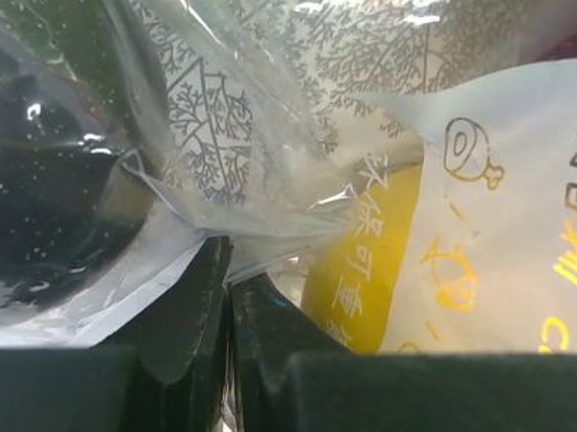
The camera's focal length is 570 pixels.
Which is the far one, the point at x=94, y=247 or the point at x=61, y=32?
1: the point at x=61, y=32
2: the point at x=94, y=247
2: the point at x=94, y=247
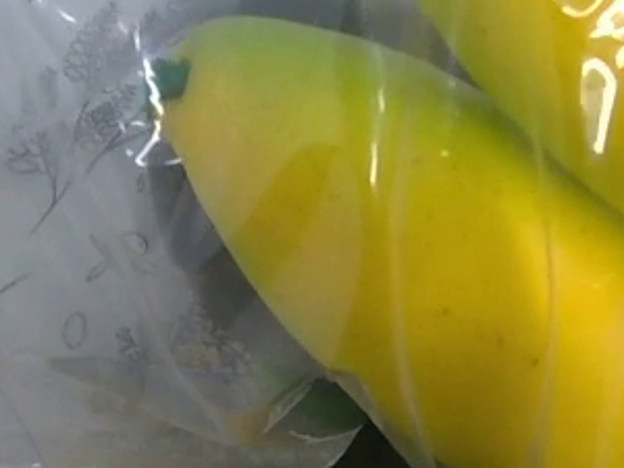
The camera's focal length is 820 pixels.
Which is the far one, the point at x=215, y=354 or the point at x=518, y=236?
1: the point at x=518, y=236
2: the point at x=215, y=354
2: the point at x=215, y=354
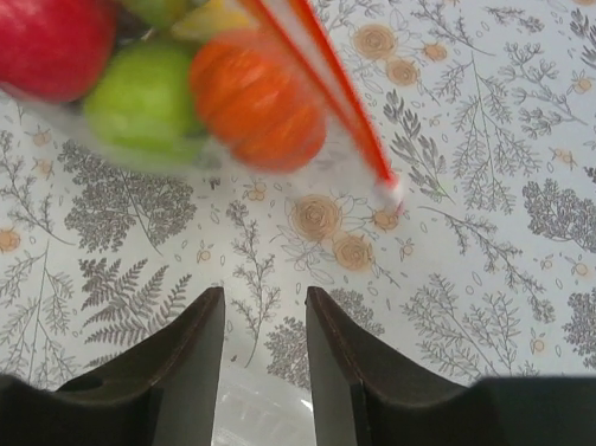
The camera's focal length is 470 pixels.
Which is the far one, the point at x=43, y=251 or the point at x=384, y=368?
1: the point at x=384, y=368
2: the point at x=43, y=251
2: the point at x=43, y=251
